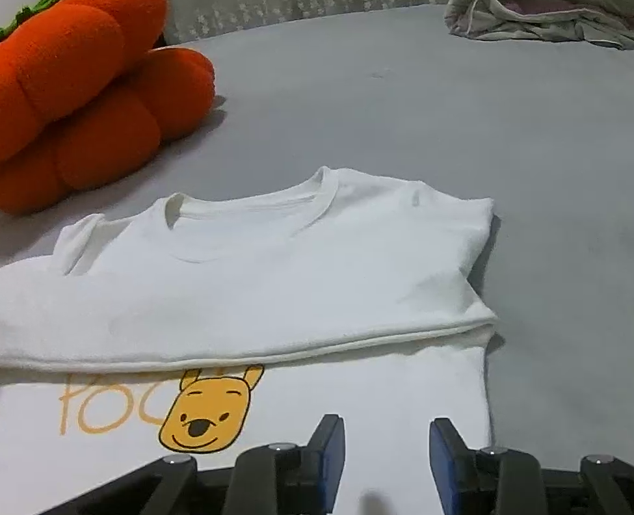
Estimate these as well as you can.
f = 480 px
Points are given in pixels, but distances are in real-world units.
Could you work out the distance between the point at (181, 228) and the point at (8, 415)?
7.4 inches
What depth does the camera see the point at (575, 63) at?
21.5 inches
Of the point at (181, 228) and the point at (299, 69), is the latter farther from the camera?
yes
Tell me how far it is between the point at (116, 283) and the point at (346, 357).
7.0 inches
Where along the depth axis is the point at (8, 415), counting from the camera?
9.7 inches
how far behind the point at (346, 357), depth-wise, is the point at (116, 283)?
3.4 inches
